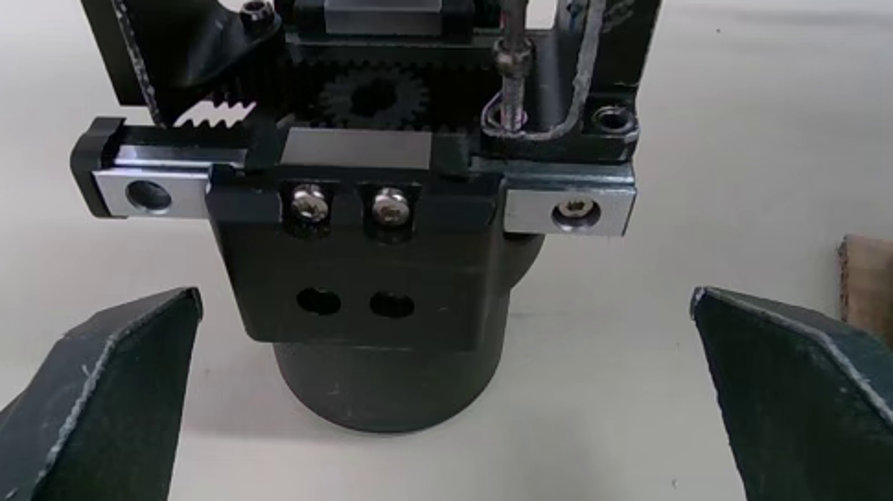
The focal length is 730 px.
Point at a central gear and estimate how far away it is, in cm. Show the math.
Location: (385, 98)
Opposite edges: (319, 98), (428, 98)
Span in pixels = 428 - 319 = 109 px
Actual span ≈ 1.5 cm
Depth = focal length · actual span / span in pixels = 730 · 1.5 / 109 = 10.0 cm
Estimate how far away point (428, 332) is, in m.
0.096
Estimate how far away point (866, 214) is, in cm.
15.7
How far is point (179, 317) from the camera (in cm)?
9.7
